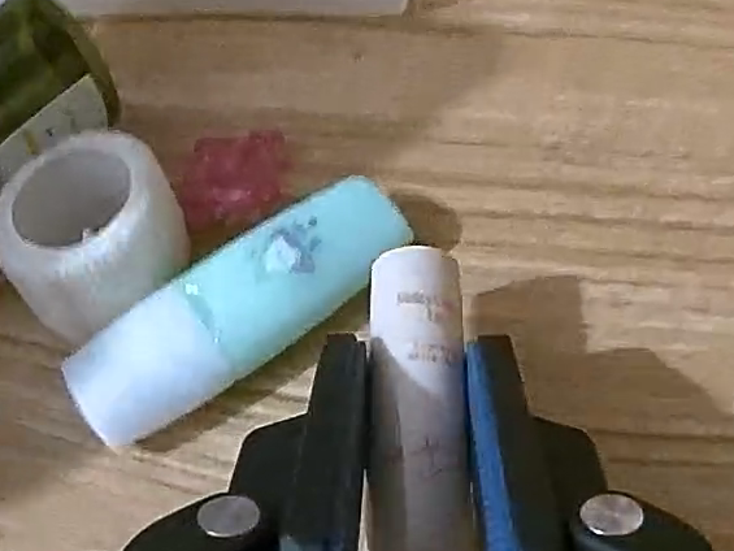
(1) If the pale pink printed tube at (424,542) and the pale mint tube at (273,285) were slid sideways until both sat on one line of sight from the camera, which would be hidden behind the other, the pale mint tube at (273,285) or the pale pink printed tube at (424,542)?
Solution: the pale mint tube
(2) Is the claim 'the pale pink printed tube at (424,542) is nearer the camera than the pale mint tube at (273,285)' false?
Solution: no
(3) Which direction, as seen by the camera, would carry the pale mint tube at (273,285) toward the pale pink printed tube at (424,542) rather than away from it: right or left?
Solution: right
(4) Would pushing the pale mint tube at (273,285) to the left, as seen from the camera, move it toward the pale pink printed tube at (424,542)?
Solution: no
